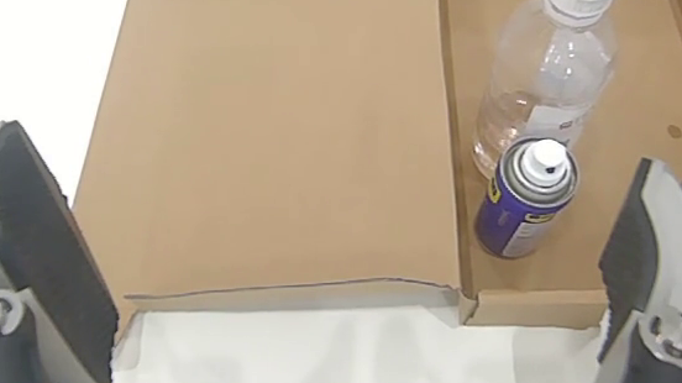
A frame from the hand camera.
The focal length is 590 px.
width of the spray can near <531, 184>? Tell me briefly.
About 39 mm.

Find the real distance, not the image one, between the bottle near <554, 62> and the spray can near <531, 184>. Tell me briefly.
Close to 65 mm.

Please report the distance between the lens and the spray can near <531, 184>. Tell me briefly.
Roughly 312 mm.

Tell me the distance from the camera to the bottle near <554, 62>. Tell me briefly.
Maybe 303 mm.

